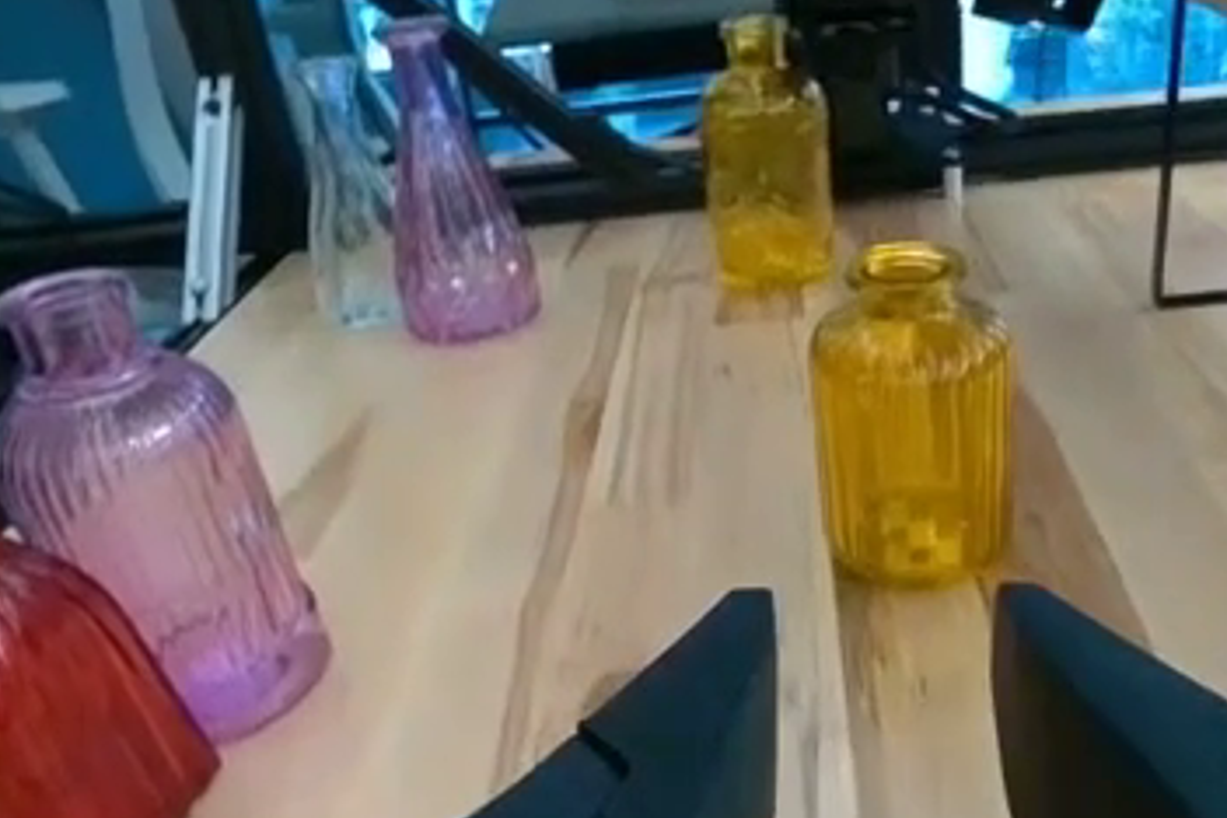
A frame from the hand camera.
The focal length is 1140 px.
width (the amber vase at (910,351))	5.6 centimeters.
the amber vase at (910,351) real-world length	10.2 centimeters.
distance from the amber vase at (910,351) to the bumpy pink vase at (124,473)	20.8 centimeters.
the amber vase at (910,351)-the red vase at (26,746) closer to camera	The red vase.
